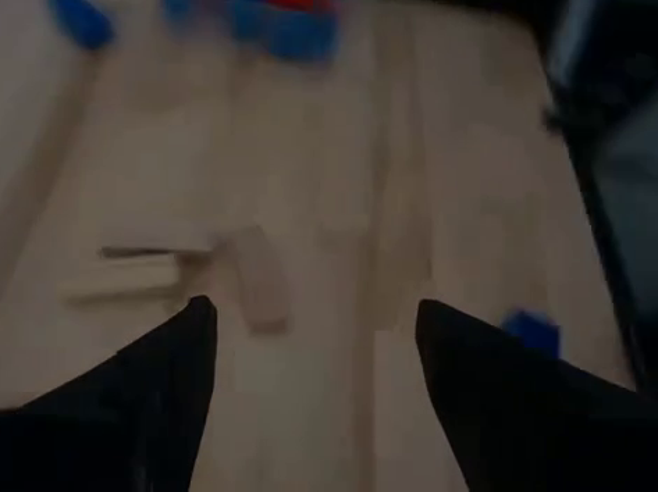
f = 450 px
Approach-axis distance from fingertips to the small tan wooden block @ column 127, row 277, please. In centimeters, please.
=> about 17.4 centimeters
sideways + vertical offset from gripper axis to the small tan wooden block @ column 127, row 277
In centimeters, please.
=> left 11.3 centimeters; down 6.5 centimeters
